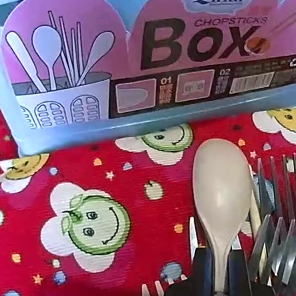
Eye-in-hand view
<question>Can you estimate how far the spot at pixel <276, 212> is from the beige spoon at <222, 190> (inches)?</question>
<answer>Estimated: 1.2 in.</answer>
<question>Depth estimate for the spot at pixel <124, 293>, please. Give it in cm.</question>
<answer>Somewhere near 11.7 cm.</answer>
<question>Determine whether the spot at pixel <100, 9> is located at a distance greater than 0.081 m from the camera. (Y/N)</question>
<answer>Y</answer>
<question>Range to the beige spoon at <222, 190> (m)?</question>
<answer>Close to 0.129 m.</answer>
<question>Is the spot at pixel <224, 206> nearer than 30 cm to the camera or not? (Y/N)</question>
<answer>Y</answer>
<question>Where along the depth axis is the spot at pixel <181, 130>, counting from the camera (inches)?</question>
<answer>Depth: 6.3 in.</answer>
